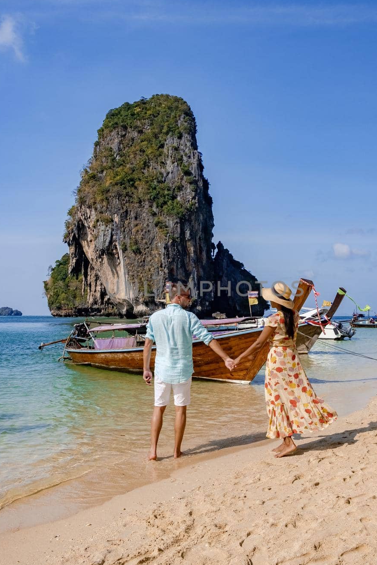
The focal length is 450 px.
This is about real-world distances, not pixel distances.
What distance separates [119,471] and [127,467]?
141 mm

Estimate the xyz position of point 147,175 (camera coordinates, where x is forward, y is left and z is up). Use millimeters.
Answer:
(61329, 5479, 14313)

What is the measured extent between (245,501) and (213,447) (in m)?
2.44

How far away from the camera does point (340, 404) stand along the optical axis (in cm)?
861

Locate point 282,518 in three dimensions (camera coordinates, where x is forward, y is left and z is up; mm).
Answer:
(2845, -593, -1491)

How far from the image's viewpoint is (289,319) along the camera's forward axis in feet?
14.7

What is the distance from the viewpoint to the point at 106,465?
5085 mm

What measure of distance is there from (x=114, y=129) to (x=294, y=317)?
68.1 metres

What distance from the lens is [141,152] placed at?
6355 centimetres

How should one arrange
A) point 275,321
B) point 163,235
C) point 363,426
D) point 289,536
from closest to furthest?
point 289,536, point 275,321, point 363,426, point 163,235

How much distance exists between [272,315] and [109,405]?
5495 mm

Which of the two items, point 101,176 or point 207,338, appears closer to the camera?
point 207,338

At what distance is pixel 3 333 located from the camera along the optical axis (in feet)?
141

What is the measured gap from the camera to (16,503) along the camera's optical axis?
4093mm

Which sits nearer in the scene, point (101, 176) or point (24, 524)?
point (24, 524)

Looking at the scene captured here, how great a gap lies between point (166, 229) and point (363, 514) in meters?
55.7

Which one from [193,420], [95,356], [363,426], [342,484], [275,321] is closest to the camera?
[342,484]

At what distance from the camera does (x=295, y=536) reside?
2587 millimetres

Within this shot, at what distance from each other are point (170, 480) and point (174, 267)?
2103 inches

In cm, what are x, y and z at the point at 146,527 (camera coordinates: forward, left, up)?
(310, 28, -167)

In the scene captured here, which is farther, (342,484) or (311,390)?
(311,390)

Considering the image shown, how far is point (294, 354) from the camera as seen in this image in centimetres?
458

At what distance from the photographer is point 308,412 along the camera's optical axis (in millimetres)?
4477
